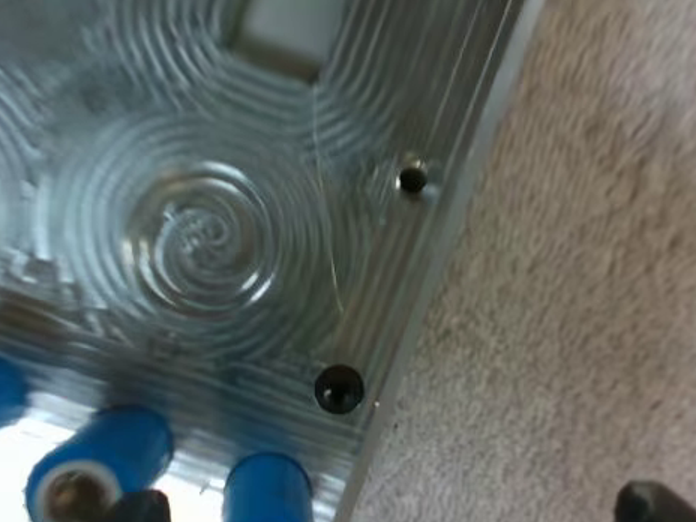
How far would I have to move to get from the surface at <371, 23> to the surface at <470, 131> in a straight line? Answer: 3.0 centimetres
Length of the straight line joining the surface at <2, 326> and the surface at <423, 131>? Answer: 9.4 centimetres
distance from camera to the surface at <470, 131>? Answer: 18.9 centimetres
